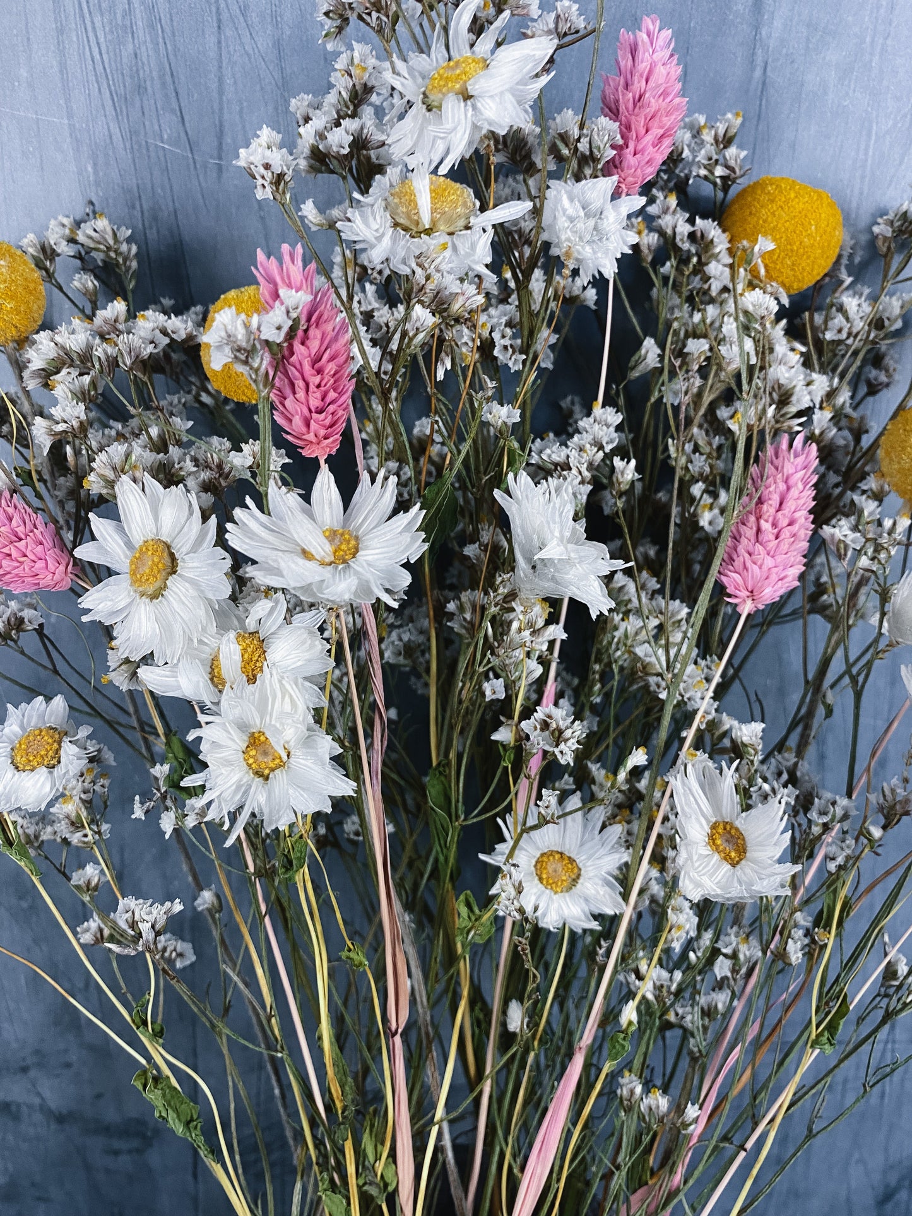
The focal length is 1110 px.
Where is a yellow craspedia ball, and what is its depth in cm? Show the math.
Position in the image: (788, 229)
Endpoints: (740, 190), (832, 264)
Apparent size = sqrt((832 - 740)^2 + (264 - 190)^2) = 118 px
Real size ≈ 2.6 cm
Depth = focal length * real size / apparent size = 1110 * 2.6 / 118 = 24.5 cm
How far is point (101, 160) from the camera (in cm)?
25.7
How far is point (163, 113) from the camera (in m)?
0.254
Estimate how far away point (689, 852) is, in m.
0.204
